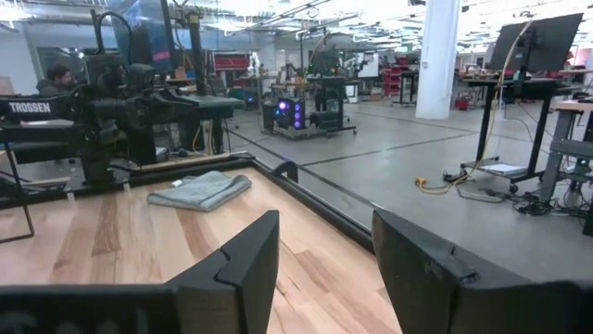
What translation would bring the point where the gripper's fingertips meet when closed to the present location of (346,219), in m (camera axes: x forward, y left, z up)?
(0.389, -0.069, -0.066)

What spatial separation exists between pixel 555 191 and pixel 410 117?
353.4 centimetres

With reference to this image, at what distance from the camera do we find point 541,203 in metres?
2.42

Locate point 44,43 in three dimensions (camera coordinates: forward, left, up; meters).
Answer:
(4.300, 3.658, 1.810)

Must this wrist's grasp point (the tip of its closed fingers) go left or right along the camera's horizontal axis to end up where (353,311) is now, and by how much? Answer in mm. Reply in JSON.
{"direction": "right", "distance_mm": 51}

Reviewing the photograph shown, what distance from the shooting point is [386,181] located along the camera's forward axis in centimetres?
304.2

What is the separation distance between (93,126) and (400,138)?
14.872ft

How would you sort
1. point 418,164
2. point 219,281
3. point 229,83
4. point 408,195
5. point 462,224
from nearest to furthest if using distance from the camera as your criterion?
point 219,281
point 462,224
point 408,195
point 418,164
point 229,83

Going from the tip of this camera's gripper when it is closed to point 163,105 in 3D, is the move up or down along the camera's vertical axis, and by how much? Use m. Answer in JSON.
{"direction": "up", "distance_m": 0.146}

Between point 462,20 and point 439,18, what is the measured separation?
0.84 meters

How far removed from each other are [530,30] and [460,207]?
5.213 ft

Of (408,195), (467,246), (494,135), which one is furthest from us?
(494,135)

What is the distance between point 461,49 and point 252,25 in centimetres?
377.7

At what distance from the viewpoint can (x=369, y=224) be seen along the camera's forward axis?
7.338 ft

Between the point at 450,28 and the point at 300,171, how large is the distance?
11.385ft

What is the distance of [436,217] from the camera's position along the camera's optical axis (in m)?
2.30

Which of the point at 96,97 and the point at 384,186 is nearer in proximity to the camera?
the point at 96,97

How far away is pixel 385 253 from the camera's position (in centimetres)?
9.3

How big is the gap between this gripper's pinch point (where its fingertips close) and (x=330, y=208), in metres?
0.44

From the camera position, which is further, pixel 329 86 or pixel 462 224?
pixel 329 86

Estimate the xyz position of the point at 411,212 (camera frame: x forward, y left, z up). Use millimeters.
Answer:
(2398, -913, -355)

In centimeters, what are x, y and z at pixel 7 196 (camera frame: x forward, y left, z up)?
(60.7, 59.1, -5.6)

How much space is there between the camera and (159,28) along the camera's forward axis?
93.3 cm

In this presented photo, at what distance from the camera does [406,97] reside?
6.25 meters

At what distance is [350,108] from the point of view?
20.939 ft

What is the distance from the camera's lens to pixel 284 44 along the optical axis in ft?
17.82
